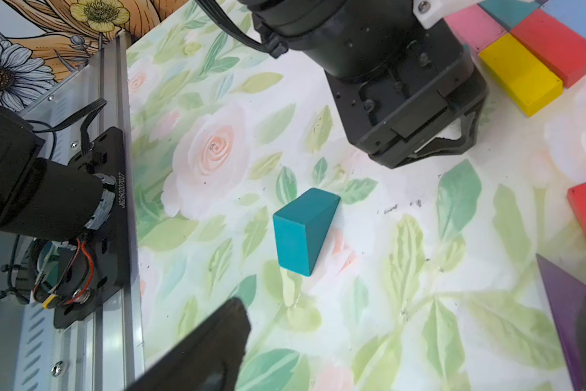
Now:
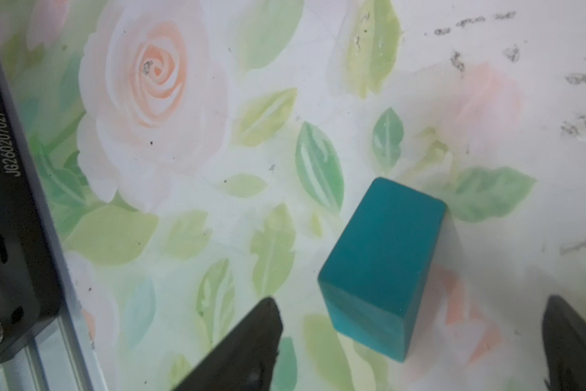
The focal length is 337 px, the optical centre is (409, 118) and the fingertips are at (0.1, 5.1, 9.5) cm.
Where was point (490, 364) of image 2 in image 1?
[349, 270]
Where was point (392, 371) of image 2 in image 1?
[303, 282]
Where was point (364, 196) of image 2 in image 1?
[303, 192]
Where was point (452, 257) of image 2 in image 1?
[339, 221]
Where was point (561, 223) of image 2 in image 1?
[386, 199]
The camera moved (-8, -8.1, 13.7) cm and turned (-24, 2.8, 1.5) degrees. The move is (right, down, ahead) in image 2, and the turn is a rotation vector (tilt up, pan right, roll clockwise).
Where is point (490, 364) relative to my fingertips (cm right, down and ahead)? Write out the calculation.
Same point in image 1: (349, 270)
Lens distortion: small
Corrected for the turn = (349, 270) rotated by (24, -2.8, -1.5) degrees = (340, 122)
Parallax in y = 122 - 364 = -242 px
Pixels from centre = 122 - 118 = 4 px
Depth = (focal length * move down - pixels from centre * move ahead) / parallax = (337 * (-8.1) - 4 * 13.7) / (-242) = (-2729.7 - 54.8) / (-242) = -2784.5 / (-242) = 11.5 cm
Right of the camera ≈ 2.8 cm
Down from the camera ≈ 7.8 cm
Offset = (right, down, depth) - fingertips = (2.8, 7.8, 11.5) - (0.1, 5.1, 9.5) = (2.7, 2.7, 2.0) cm
If I closed now, would that point be between the fingertips? no
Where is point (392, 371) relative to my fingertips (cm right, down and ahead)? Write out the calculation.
Same point in image 1: (303, 282)
Lens distortion: small
Corrected for the turn = (303, 282) rotated by (24, -2.8, -1.5) degrees = (299, 133)
Parallax in y = 133 - 371 = -238 px
Pixels from centre = 133 - 118 = 15 px
Depth = (focal length * move down - pixels from centre * move ahead) / parallax = (337 * (-8.1) - 15 * 13.7) / (-238) = (-2729.7 - 205.5) / (-238) = -2935.2 / (-238) = 12.3 cm
Right of the camera ≈ -0.6 cm
Down from the camera ≈ 8.6 cm
Offset = (right, down, depth) - fingertips = (-0.6, 8.6, 12.3) - (0.1, 5.1, 9.5) = (-0.7, 3.5, 2.8) cm
If I closed now, would that point be between the fingertips? no
